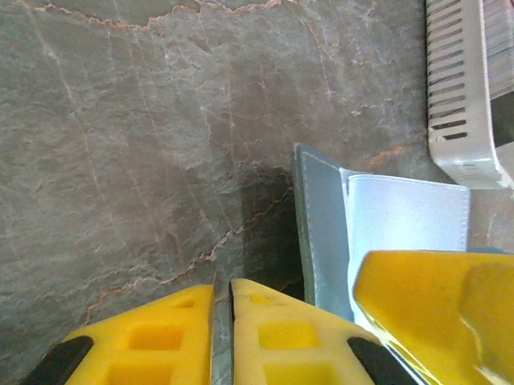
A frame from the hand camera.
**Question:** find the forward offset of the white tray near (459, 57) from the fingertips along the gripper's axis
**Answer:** about 204 mm

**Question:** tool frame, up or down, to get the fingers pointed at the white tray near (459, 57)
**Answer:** up

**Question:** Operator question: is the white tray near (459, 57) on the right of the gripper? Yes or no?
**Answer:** yes

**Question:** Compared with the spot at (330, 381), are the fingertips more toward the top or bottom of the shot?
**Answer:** top

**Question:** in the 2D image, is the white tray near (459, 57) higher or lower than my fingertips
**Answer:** higher

